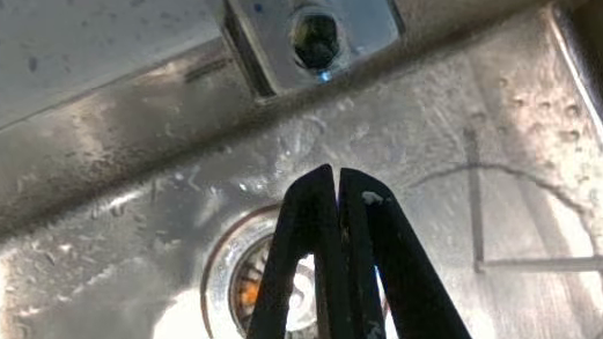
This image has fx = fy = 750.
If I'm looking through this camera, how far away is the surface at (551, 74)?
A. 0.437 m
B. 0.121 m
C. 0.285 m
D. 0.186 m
A
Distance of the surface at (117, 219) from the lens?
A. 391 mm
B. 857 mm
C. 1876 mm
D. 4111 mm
A
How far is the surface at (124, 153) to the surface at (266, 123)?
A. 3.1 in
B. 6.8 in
A
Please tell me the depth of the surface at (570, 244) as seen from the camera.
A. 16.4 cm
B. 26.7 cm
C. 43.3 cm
C
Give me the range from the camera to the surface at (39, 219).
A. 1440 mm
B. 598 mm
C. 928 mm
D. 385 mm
D
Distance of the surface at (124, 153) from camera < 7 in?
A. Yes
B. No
B
